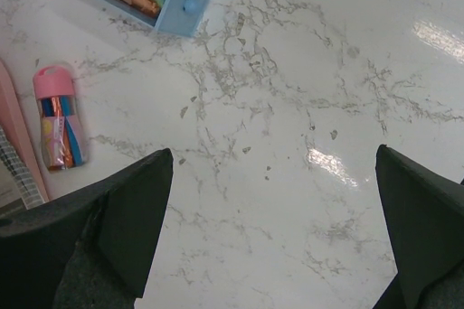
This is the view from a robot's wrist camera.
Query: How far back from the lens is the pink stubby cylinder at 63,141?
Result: Roughly 43.4 cm.
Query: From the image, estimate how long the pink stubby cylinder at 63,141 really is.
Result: Roughly 13.1 cm.
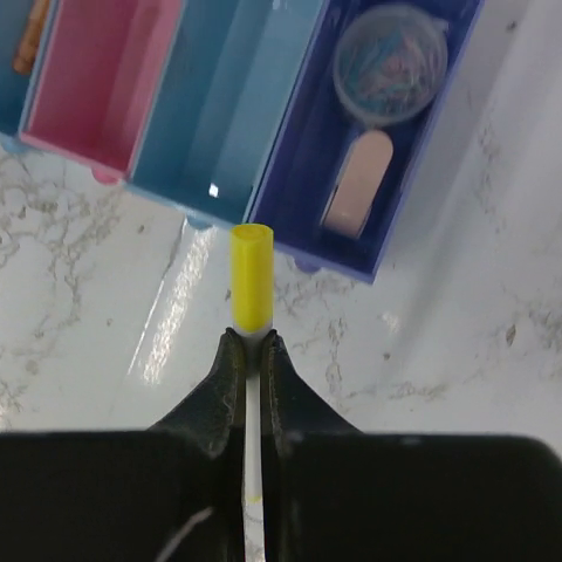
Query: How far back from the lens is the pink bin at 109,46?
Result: Roughly 31.1 cm.
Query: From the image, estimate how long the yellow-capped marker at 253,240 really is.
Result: Roughly 3.2 cm.
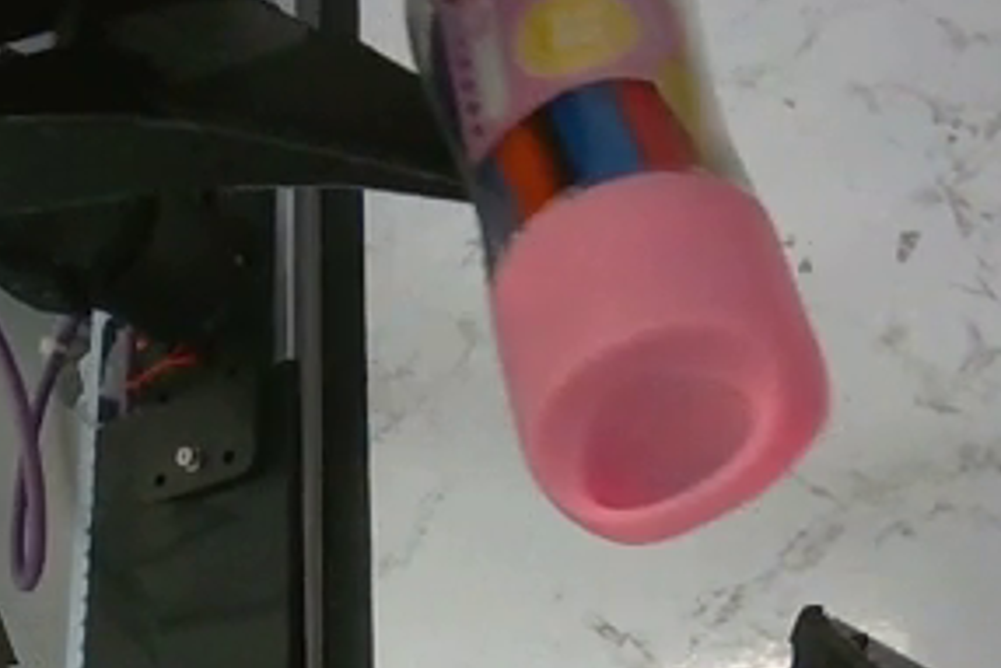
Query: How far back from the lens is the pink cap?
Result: Roughly 17.4 cm.
